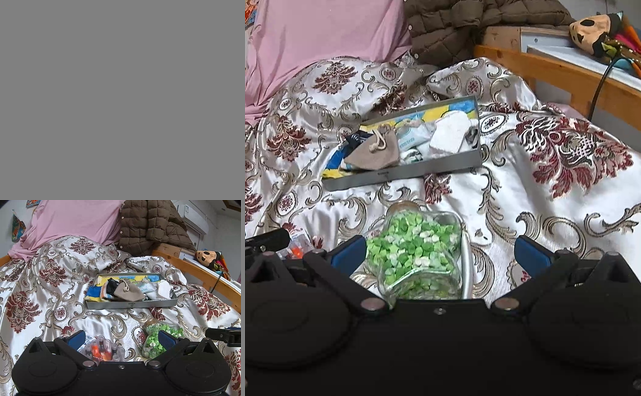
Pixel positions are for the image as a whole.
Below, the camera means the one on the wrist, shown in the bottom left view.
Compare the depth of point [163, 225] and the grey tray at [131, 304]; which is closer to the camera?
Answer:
the grey tray at [131, 304]
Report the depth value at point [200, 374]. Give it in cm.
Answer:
about 4.0 centimetres
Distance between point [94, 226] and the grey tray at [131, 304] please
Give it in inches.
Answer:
about 36.3 inches
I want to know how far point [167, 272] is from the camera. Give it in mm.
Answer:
about 611 millimetres
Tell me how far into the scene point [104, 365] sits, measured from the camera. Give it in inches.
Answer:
about 2.3 inches
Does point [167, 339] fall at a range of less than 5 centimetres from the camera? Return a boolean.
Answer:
false
